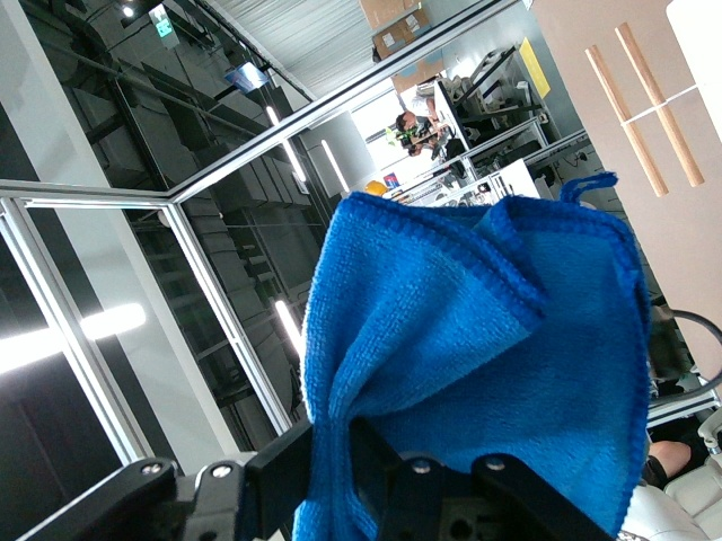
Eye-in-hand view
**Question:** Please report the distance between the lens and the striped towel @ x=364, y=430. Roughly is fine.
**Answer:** The camera can't see the striped towel from here.

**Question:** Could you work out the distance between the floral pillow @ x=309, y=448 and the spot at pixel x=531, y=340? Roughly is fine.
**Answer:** I'd need a view that shows the floral pillow, and this one doesn't.

